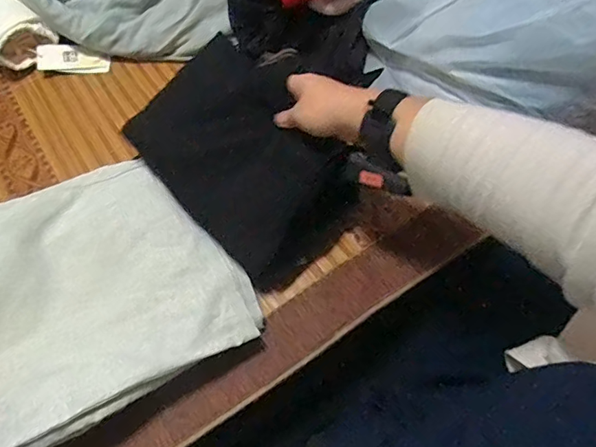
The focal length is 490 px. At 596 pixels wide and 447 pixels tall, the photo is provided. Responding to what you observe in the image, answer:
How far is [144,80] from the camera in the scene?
2.421ft

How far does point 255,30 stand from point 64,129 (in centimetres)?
31.0

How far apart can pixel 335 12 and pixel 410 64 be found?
0.488 feet

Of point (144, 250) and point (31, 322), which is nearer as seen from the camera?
point (31, 322)

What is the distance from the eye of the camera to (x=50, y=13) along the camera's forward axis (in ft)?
2.316

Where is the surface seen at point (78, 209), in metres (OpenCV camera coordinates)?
(-0.266, -0.017, 0.571)

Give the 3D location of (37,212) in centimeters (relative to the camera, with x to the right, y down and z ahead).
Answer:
(-31.2, -1.4, 56.0)

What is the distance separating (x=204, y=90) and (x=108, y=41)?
25.7 centimetres

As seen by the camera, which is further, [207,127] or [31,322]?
[207,127]

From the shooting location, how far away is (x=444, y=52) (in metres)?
0.553

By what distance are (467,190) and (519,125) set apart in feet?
0.208

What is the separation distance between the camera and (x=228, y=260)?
551 mm

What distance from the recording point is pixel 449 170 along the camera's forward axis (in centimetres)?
42.7

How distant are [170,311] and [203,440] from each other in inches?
5.08

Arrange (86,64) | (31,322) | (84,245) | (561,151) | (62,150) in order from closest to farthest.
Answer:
1. (561,151)
2. (31,322)
3. (84,245)
4. (62,150)
5. (86,64)

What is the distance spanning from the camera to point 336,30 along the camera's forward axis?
2.200 feet

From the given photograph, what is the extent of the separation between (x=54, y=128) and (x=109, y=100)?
90mm

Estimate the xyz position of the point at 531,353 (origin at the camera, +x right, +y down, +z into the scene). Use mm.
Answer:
(214, 120, 495)

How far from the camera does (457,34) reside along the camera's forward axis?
1.792 feet

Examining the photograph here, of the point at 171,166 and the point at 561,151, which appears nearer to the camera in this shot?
the point at 561,151

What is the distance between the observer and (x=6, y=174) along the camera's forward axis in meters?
0.632

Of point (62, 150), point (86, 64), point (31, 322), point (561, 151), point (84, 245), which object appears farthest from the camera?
point (86, 64)

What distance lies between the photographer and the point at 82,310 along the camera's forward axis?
509 mm
